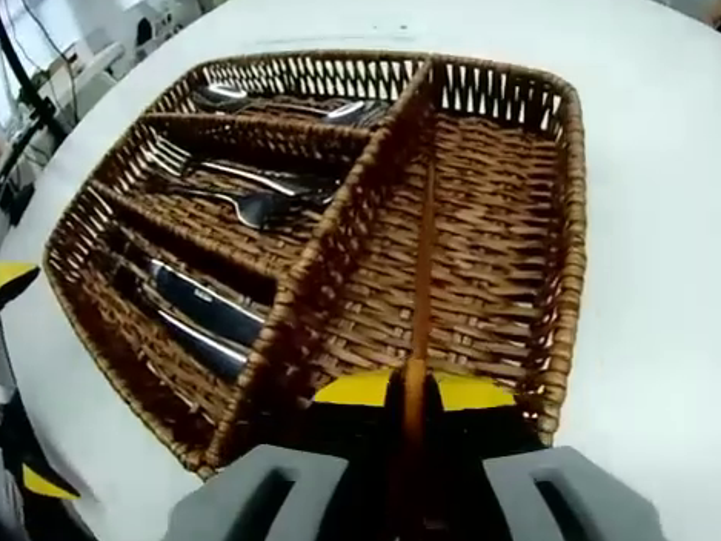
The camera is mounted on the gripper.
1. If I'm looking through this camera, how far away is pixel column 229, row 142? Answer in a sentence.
The estimated depth of pixel column 229, row 142 from the camera is 22.1 cm.
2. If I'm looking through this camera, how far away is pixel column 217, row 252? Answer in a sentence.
The estimated depth of pixel column 217, row 252 from the camera is 16.4 cm.
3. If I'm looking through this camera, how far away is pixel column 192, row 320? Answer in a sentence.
The estimated depth of pixel column 192, row 320 from the camera is 17.8 cm.
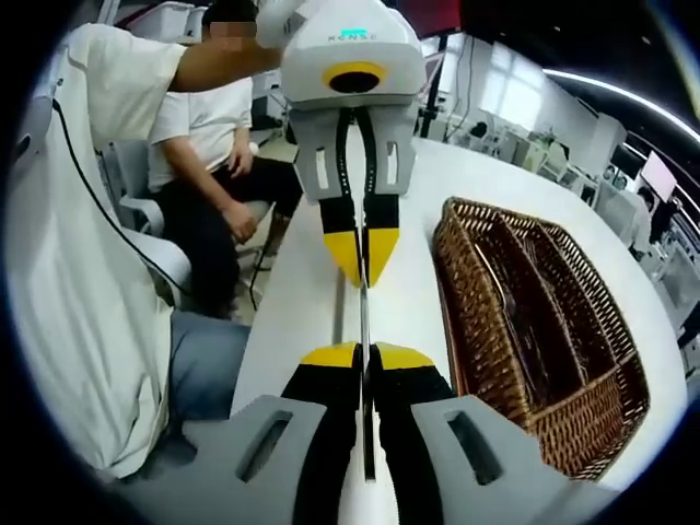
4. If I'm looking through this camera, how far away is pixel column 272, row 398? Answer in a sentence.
The estimated depth of pixel column 272, row 398 from the camera is 6.0 cm.
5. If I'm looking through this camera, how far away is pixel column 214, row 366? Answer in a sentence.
The estimated depth of pixel column 214, row 366 from the camera is 24.1 cm.
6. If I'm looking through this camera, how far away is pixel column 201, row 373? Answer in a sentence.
The estimated depth of pixel column 201, row 373 from the camera is 22.5 cm.
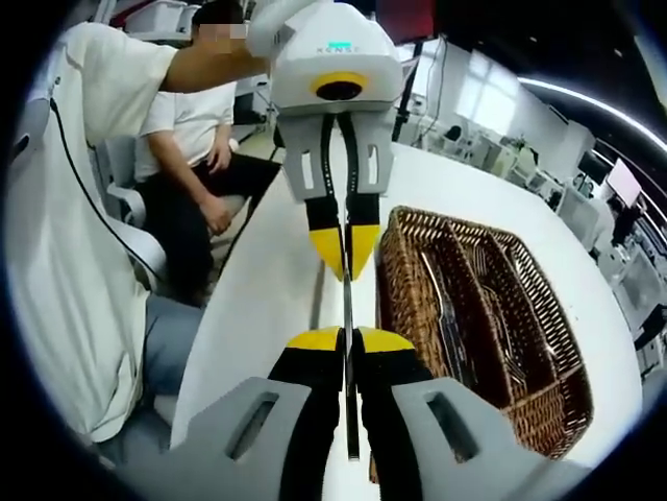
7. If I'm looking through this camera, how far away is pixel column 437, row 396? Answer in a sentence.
The estimated depth of pixel column 437, row 396 from the camera is 5.5 cm.
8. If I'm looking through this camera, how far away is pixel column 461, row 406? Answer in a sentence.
The estimated depth of pixel column 461, row 406 from the camera is 4.6 cm.
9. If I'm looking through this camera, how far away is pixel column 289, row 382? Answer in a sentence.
The estimated depth of pixel column 289, row 382 from the camera is 6.4 cm.
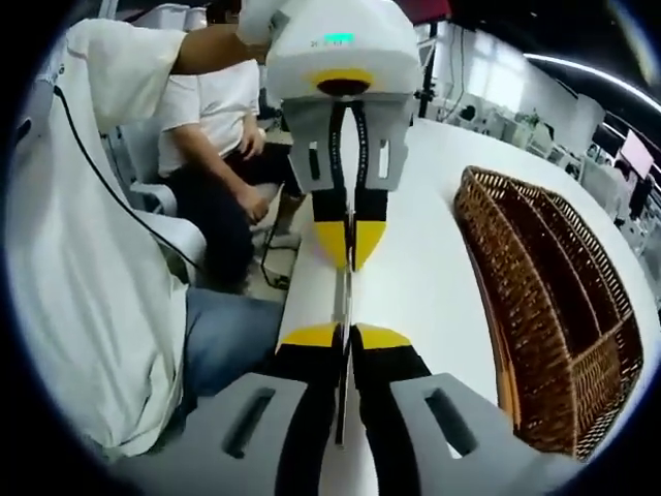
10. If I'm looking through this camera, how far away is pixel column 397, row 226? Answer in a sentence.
The estimated depth of pixel column 397, row 226 from the camera is 19.3 cm.
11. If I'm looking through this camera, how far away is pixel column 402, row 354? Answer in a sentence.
The estimated depth of pixel column 402, row 354 from the camera is 7.9 cm.
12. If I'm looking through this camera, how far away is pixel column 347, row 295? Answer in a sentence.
The estimated depth of pixel column 347, row 295 from the camera is 13.5 cm.
